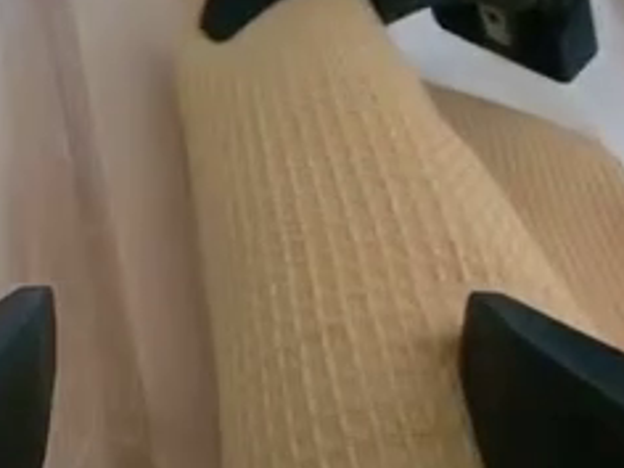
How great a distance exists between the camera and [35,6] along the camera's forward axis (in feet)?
0.686

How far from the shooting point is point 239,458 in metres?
0.121

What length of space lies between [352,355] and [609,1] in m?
0.525

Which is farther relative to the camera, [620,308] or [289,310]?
[620,308]

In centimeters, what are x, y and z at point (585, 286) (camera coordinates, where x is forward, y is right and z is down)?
(25.6, 7.5, 1.4)

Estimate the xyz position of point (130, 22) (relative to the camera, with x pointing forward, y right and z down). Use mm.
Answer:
(229, -50, -58)

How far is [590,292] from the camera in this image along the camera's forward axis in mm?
255

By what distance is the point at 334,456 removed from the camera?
111 millimetres

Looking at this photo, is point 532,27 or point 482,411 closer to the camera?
point 482,411

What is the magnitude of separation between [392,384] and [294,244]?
31 millimetres

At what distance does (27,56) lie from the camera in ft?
0.631

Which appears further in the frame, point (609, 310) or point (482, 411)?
point (609, 310)

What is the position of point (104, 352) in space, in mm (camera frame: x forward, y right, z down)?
(147, -36, 21)

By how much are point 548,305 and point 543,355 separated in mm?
37

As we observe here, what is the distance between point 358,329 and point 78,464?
0.156 feet

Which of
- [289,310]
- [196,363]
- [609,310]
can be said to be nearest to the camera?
[289,310]

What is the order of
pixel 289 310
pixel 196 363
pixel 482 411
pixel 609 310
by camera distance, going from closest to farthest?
pixel 482 411 → pixel 289 310 → pixel 196 363 → pixel 609 310

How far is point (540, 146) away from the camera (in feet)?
1.014

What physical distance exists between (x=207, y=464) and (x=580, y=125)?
0.894 ft

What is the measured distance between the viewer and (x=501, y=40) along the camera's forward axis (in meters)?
0.268

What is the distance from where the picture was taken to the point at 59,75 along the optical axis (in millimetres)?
194

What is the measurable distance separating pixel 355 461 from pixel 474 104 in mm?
221

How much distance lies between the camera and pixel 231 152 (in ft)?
0.525
